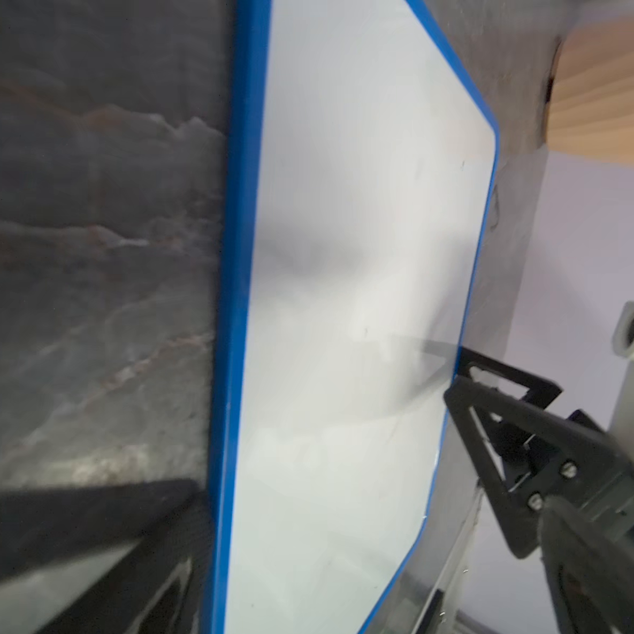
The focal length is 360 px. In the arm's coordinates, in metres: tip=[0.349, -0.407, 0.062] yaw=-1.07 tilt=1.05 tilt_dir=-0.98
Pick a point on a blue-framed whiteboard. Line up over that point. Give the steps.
Blue-framed whiteboard: pixel (363, 128)
Going straight down, the gripper lands at: (263, 464)
Error right in the picture ≈ 0.054 m
Error up in the picture ≈ 0.092 m
Picture right, in the arm's axes = (cos(yaw), sin(yaw)) = (cos(-1.07), sin(-1.07)) = (0.480, -0.877)
Picture up, in the arm's axes = (-sin(yaw), cos(yaw)) = (0.877, 0.480)
Move = error right * picture right + error up * picture up = 0.054 * (0.480, -0.877) + 0.092 * (0.877, 0.480) = (0.107, -0.003) m
Goal = tip + move = (0.349, -0.407) + (0.107, -0.003) = (0.456, -0.410) m
Distance to move = sqrt(0.107^2 + (-0.003)^2) = 0.107 m
Lined up before the move (within 0.02 m)? 0.107 >= 0.02, so no
